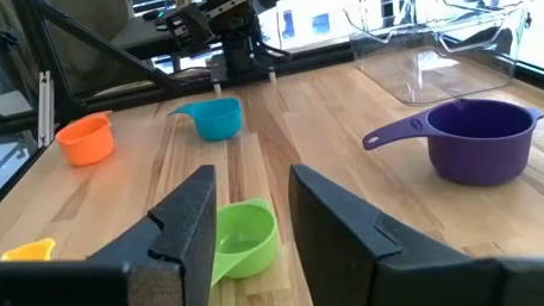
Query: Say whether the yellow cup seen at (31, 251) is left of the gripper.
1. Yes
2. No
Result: 1.
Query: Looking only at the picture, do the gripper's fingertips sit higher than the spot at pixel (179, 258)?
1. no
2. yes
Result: 2.
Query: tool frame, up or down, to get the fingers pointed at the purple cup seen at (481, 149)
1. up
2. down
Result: 2.
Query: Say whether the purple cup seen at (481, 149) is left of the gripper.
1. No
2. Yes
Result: 1.
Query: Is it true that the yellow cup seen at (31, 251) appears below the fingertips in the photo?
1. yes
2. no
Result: 1.
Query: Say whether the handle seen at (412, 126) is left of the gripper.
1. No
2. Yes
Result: 1.
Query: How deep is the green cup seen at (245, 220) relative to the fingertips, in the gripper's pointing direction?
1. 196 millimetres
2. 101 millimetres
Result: 1.
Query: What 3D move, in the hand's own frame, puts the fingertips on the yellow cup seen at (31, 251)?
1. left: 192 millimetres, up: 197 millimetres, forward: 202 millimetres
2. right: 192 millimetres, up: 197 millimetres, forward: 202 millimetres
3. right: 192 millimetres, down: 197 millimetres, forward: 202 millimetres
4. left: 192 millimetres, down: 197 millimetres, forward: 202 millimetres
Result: 4.
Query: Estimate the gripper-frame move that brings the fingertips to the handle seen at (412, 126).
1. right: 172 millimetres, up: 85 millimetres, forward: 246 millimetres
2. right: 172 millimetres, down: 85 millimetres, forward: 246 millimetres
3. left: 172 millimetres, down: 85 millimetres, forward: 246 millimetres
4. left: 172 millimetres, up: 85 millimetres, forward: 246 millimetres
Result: 2.
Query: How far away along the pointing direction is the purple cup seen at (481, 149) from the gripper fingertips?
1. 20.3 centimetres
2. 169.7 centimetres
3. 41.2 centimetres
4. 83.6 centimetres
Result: 1.
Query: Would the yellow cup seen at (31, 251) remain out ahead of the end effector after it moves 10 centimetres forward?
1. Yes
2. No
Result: 1.
